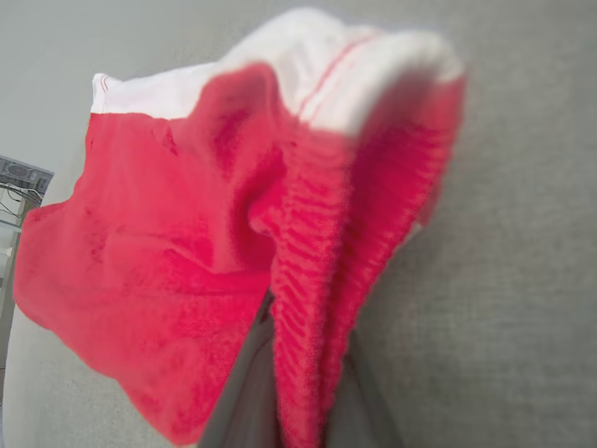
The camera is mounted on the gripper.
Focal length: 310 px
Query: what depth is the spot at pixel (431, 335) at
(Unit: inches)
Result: 3.0in.
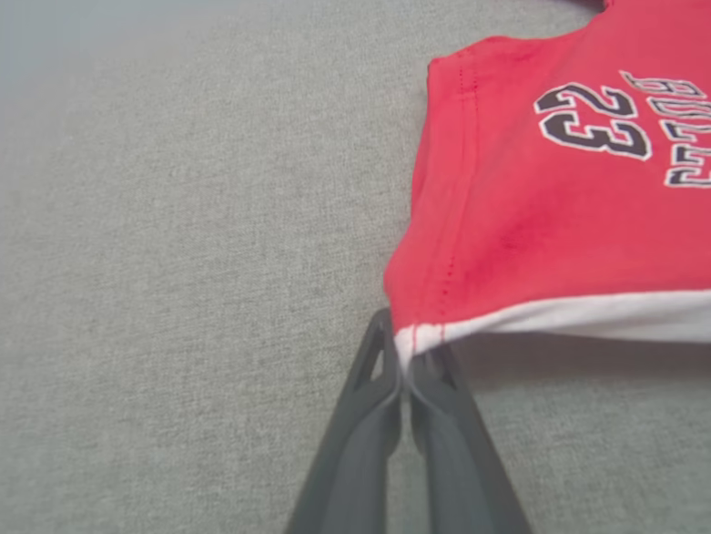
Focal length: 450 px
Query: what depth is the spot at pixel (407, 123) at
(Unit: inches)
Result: 7.5in.
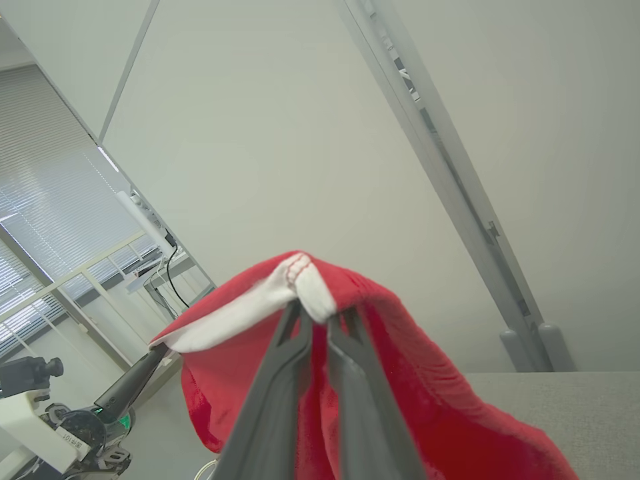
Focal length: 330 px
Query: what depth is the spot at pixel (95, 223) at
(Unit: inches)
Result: 83.8in.
